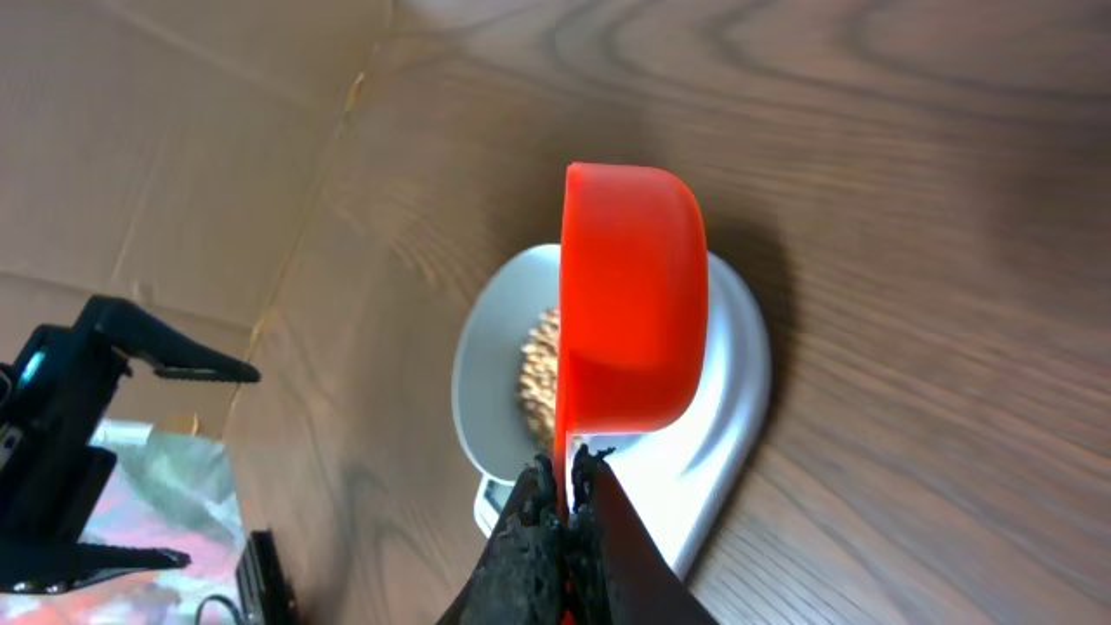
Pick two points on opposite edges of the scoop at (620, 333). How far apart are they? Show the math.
Actual size ≈ 2.7 cm
Opposite edges: (561, 331), (704, 336)
Size in pixels = √((704 − 561)² + (336 − 331)²) = 143 px
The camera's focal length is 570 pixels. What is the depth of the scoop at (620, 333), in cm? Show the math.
Depth = focal length × actual size / size in pixels = 570 × 2.7 / 143 = 10.8 cm
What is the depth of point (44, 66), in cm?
71.3
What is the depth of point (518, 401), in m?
0.328
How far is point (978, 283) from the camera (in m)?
0.220
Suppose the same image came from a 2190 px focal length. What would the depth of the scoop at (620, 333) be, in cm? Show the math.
Depth = focal length × actual size / size in pixels = 2190 × 2.7 / 143 = 41.3 cm
